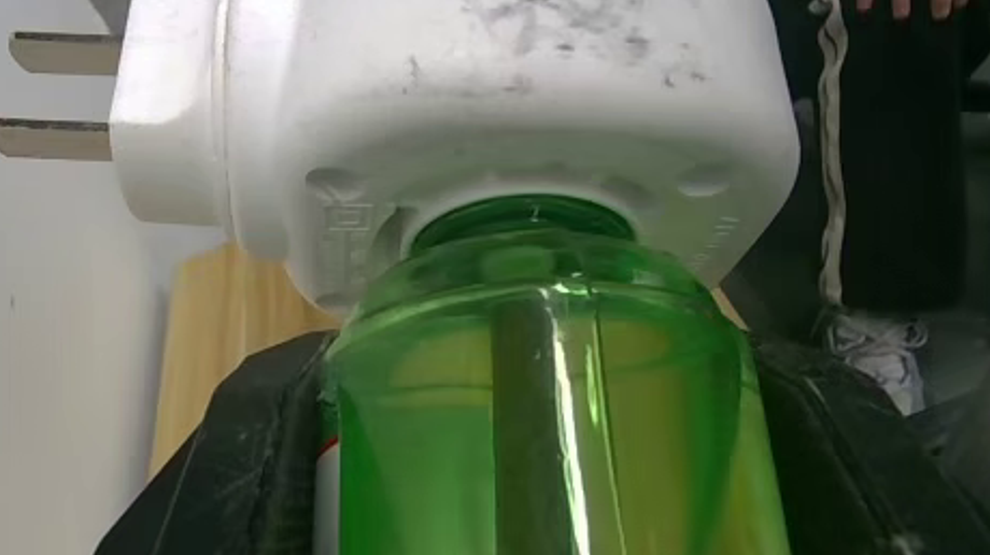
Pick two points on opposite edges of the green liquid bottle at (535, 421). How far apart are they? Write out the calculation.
Real span ≈ 3.6 cm
Edge pixels: (338, 421), (762, 421)
Span in pixels = 762 - 338 = 424 px
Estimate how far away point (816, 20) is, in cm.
80.6
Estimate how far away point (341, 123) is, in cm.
7.2
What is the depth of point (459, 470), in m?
0.065
